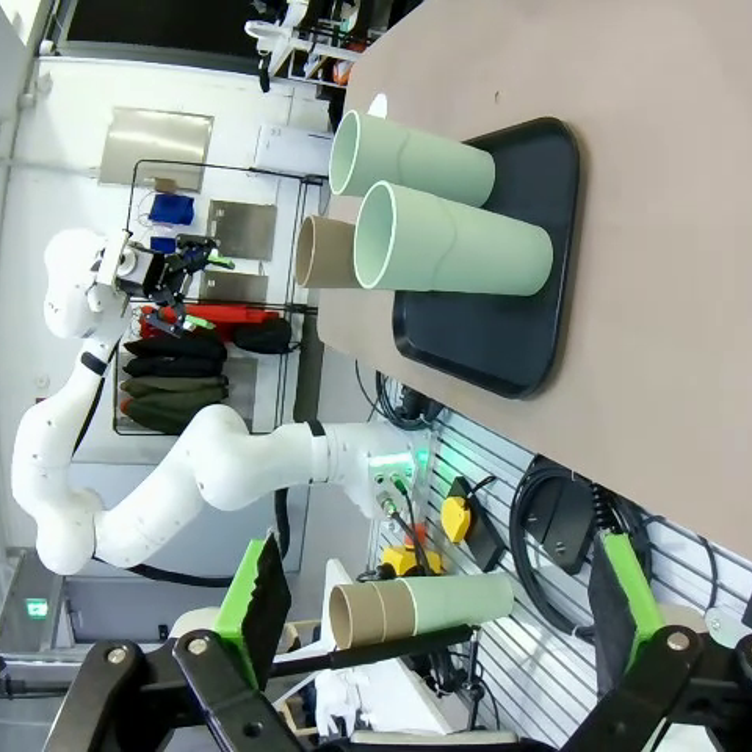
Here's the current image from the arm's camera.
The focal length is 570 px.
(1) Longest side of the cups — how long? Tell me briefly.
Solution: At full length, the cups measures close to 173 mm.
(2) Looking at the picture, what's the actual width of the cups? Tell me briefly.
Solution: The physical width of the cups comes out to 76 mm.
